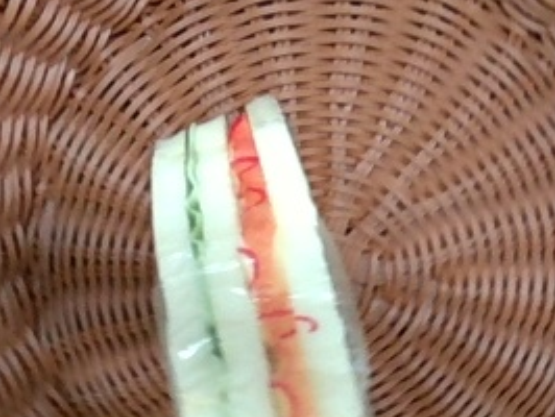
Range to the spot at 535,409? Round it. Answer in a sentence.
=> I'd estimate 30cm.
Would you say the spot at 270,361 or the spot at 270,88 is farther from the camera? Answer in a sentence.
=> The spot at 270,88 is more distant.
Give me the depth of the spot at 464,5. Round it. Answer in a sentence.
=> Its depth is about 29cm.
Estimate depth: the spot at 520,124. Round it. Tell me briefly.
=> Depth: 29cm.
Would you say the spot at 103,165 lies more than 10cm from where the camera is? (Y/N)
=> Y
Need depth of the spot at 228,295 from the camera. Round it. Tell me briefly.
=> 23cm from the camera.
